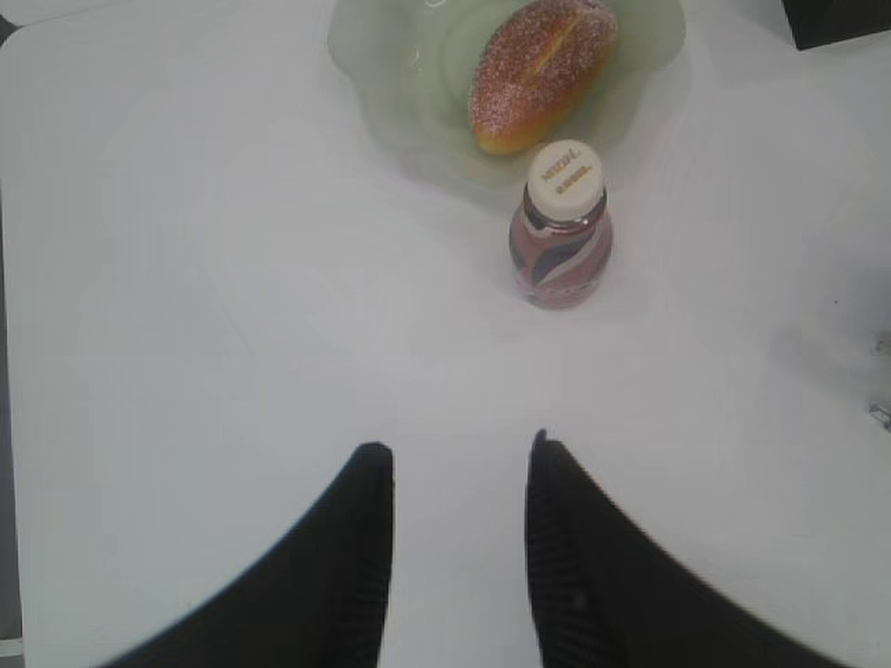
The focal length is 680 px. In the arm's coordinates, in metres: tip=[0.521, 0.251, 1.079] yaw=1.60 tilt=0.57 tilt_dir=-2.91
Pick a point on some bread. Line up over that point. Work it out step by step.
Bread: at (546, 56)
Spot straight below the gripper: (515, 454)
Error right in the image ≈ 0.024 m
Error up in the image ≈ 0.232 m
Image right, in the arm's axes = (cos(yaw), sin(yaw)) = (cos(1.60), sin(1.60)) = (-0.029, 1.000)
Image up, in the arm's axes = (-sin(yaw), cos(yaw)) = (-1.000, -0.029)
Move = error right × image right + error up × image up = 0.024 × (-0.029, 1.000) + 0.232 × (-1.000, -0.029) = (-0.233, 0.017) m
Goal = tip + move = (0.521, 0.251) + (-0.233, 0.017) = (0.288, 0.268) m
Length of the move = √((-0.233)² + 0.017²) = 0.234 m
Already lined up (within 0.02 m)? 0.234 ≥ 0.02, so no
